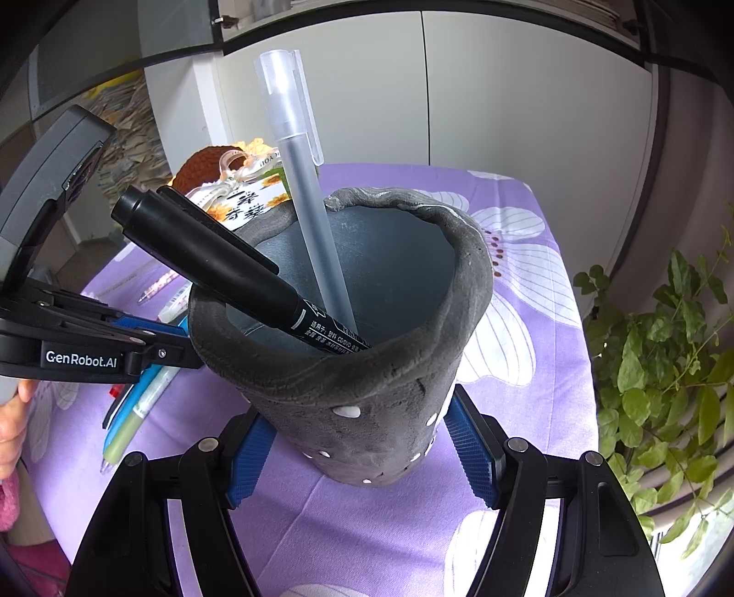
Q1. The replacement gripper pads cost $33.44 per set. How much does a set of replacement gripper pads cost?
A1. A set of replacement gripper pads costs $33.44.

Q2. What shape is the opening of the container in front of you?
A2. It is roughly round, with an uneven, wavy rim.

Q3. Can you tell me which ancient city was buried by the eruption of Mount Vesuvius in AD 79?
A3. Pompeii was buried by that eruption, along with nearby towns such as Herculaneum.

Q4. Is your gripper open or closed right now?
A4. Open, around the cup

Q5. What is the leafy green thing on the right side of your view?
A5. It is a plant.

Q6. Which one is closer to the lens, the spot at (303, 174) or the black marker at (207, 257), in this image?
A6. the black marker

